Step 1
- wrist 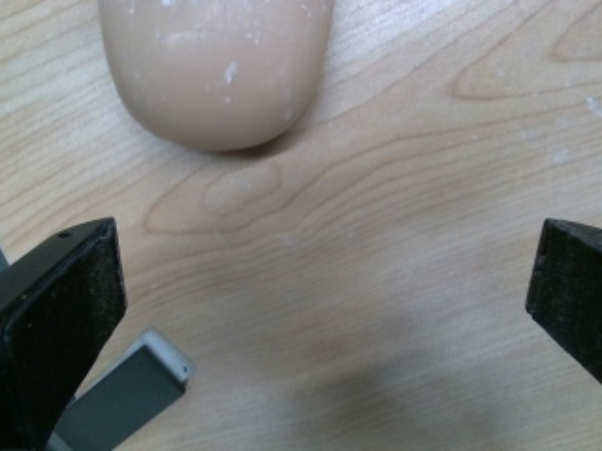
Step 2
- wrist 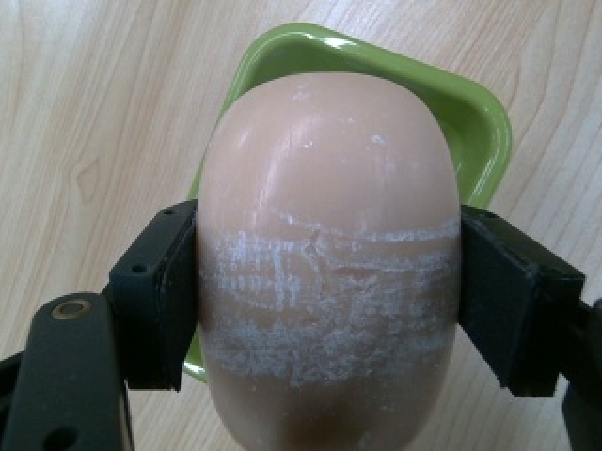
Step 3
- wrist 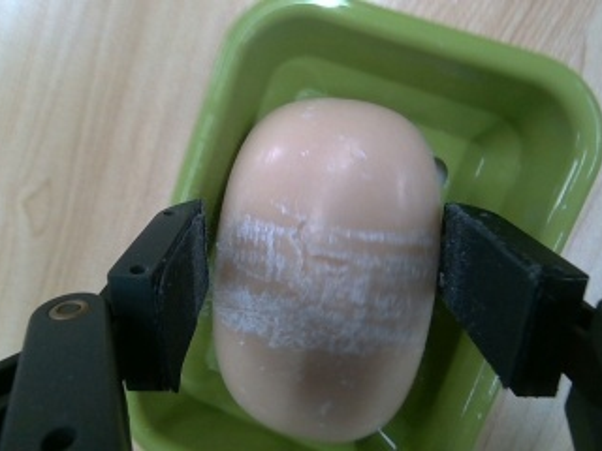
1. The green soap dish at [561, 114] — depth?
~0.09 meters.
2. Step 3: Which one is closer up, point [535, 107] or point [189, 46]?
Point [535, 107].
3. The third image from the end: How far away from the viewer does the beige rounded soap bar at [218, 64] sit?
~0.09 meters.
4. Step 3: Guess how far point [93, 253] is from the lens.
~0.14 meters.
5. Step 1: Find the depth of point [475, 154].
~0.12 meters.
